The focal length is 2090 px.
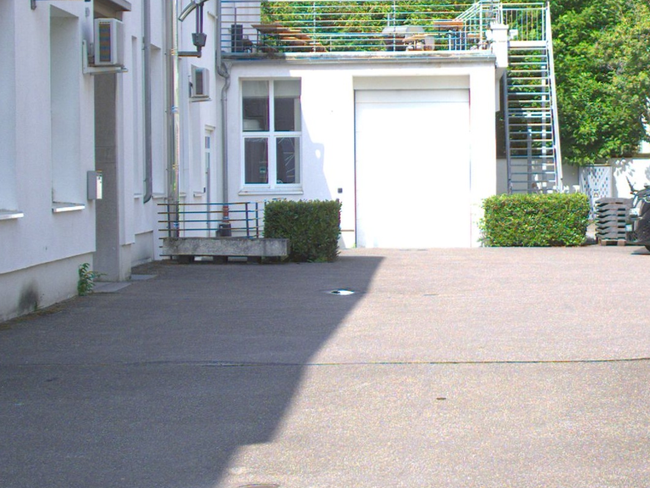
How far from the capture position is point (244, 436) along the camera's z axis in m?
12.0

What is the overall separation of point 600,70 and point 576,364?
131ft

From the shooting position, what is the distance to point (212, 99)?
40.9 meters

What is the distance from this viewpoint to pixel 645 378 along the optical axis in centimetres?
1416

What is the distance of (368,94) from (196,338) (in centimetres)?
2688

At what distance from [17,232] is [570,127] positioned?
100 ft

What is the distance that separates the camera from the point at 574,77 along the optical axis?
54636 millimetres

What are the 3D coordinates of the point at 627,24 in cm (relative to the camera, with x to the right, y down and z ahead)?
(798, -577, 5505)

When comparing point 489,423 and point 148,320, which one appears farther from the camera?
point 148,320

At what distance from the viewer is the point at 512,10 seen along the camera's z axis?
151 ft

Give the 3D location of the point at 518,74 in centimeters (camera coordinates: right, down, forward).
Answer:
(457, -396, 4925)

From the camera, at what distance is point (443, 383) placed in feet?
46.2

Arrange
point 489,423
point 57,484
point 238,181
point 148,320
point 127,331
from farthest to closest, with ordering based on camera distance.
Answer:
1. point 238,181
2. point 148,320
3. point 127,331
4. point 489,423
5. point 57,484

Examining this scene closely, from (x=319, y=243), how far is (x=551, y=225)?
29.6 ft

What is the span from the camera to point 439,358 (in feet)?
50.8

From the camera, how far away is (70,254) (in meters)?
22.1

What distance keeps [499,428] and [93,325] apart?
25.7 ft

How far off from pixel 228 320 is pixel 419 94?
83.2 feet

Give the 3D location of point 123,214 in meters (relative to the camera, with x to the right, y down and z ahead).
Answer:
(-2.63, -0.38, 27.35)

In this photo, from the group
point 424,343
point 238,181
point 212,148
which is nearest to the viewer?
point 424,343

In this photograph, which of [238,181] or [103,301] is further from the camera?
[238,181]

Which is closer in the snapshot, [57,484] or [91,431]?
[57,484]

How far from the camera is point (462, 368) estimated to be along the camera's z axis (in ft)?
48.7
